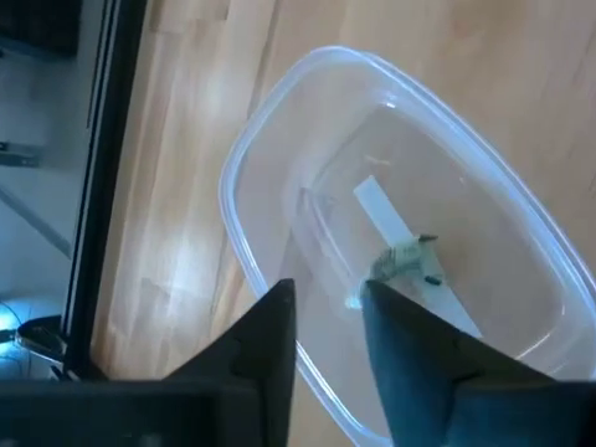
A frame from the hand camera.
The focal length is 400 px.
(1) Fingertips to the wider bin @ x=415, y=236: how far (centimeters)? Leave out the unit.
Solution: 7.4
